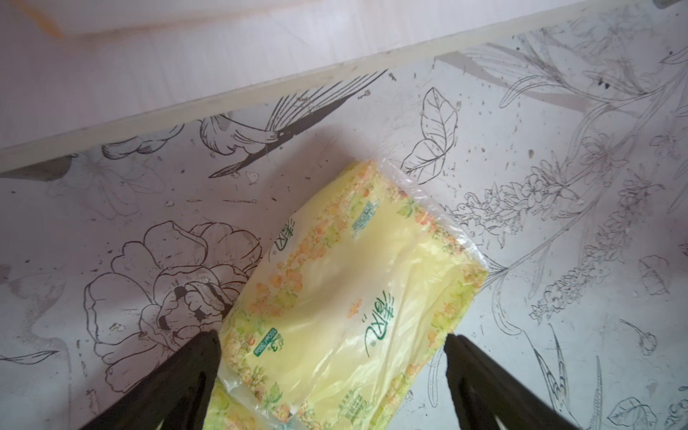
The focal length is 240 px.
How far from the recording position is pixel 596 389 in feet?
0.682

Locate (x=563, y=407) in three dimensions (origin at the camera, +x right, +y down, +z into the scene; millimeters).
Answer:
(193, 154, 202)

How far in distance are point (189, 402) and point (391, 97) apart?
0.174 m

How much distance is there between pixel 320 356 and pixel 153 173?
12.8 cm

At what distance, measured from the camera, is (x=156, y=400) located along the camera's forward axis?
6.3 cm

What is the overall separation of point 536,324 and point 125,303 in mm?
285

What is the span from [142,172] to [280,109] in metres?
0.083

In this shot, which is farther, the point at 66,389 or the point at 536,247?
the point at 536,247

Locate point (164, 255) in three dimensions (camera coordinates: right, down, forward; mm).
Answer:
(-95, 24, 137)

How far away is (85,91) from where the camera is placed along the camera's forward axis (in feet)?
0.239

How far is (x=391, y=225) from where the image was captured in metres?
0.124

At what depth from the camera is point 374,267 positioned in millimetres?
123

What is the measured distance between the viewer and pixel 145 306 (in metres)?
0.136

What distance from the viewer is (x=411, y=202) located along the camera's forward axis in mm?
126

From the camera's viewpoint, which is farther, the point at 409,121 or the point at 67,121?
the point at 409,121

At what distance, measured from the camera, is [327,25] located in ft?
0.277

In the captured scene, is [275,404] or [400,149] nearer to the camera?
[275,404]

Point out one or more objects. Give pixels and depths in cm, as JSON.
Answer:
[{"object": "tissue pack", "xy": [354, 290], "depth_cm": 12.2}]
